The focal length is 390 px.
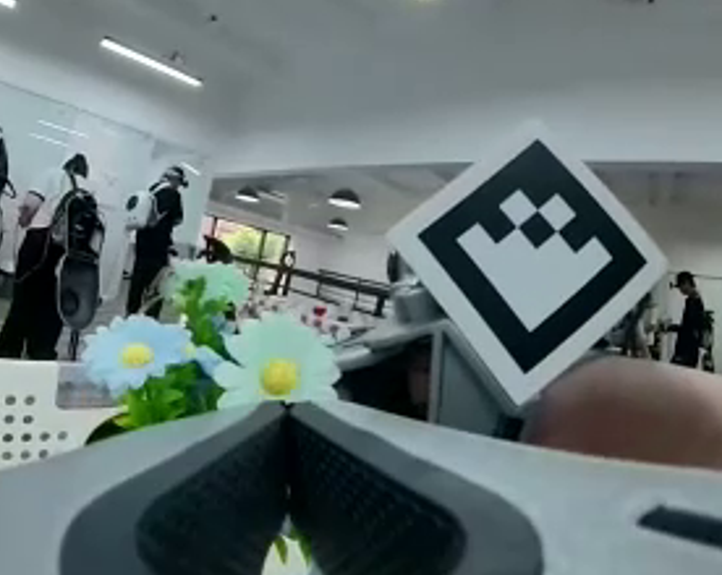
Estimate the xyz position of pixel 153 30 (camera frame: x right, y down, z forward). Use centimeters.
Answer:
(-256.9, -323.7, 383.5)

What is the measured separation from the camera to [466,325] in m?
0.110

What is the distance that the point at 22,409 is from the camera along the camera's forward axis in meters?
0.238

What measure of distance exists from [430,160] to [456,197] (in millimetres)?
3563

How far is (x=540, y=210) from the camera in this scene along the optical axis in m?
0.112

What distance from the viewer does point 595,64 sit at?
256.1 cm

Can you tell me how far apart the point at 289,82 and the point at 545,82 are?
3.241 m

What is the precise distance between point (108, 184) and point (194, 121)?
158.9cm

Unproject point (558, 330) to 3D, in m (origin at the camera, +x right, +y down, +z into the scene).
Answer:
(0.054, 0.013, 0.106)

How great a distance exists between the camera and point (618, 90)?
97.55 inches

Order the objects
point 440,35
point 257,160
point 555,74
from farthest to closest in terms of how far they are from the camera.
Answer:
1. point 257,160
2. point 440,35
3. point 555,74

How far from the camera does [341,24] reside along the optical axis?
3.765 meters

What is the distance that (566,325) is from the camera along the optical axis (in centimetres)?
10.6

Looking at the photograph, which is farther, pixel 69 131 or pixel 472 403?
pixel 69 131

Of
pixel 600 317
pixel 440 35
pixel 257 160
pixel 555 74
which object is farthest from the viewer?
pixel 257 160

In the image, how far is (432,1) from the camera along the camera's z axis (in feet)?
10.166

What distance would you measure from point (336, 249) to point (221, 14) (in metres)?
3.661

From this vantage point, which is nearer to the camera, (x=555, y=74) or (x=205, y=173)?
(x=555, y=74)

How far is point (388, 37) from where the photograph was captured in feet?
12.207

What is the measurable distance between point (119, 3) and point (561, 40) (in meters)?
4.638

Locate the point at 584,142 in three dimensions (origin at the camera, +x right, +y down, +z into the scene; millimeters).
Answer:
(1680, -999, 2658)

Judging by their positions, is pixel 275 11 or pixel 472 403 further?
pixel 275 11

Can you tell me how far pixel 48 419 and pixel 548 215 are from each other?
361 millimetres
